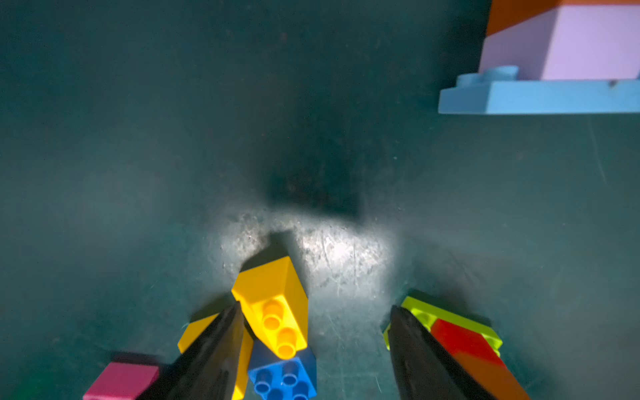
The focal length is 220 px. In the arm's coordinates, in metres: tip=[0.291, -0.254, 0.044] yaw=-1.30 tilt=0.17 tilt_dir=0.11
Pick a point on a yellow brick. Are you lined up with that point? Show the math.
Yellow brick: pixel (272, 305)
Where the gripper would land: (315, 271)
Gap right in the picture: about -0.020 m
Gap up in the picture: about 0.003 m
Picture right, in the arm's axes = (cos(yaw), sin(yaw)) = (cos(-1.30), sin(-1.30)) = (0.267, -0.964)
Picture up, in the arm's axes = (-sin(yaw), cos(yaw)) = (0.964, 0.267)
Move = gap right * picture right + gap up * picture up = -0.020 * (0.267, -0.964) + 0.003 * (0.964, 0.267) = (-0.002, 0.020) m
New position = tip + move = (0.291, -0.254) + (-0.002, 0.020) = (0.289, -0.234) m
Distance to move = sqrt((-0.002)^2 + 0.020^2) = 0.02010 m
Lined up (within 0.02 m)? 0.02010 >= 0.02, so no
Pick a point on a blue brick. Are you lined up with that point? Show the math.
Blue brick: pixel (283, 376)
Where the gripper would land: (315, 271)
Gap right in the picture: about -0.018 m
Gap up in the picture: about -0.046 m
Picture right, in the arm's axes = (cos(yaw), sin(yaw)) = (cos(-1.30), sin(-1.30)) = (0.267, -0.964)
Picture up, in the arm's axes = (-sin(yaw), cos(yaw)) = (0.964, 0.267)
Move = gap right * picture right + gap up * picture up = -0.018 * (0.267, -0.964) + (-0.046) * (0.964, 0.267) = (-0.049, 0.005) m
New position = tip + move = (0.291, -0.254) + (-0.049, 0.005) = (0.242, -0.249) m
Distance to move = sqrt((-0.049)^2 + 0.005^2) = 0.049 m
Lined up (within 0.02 m)? 0.049 >= 0.02, so no
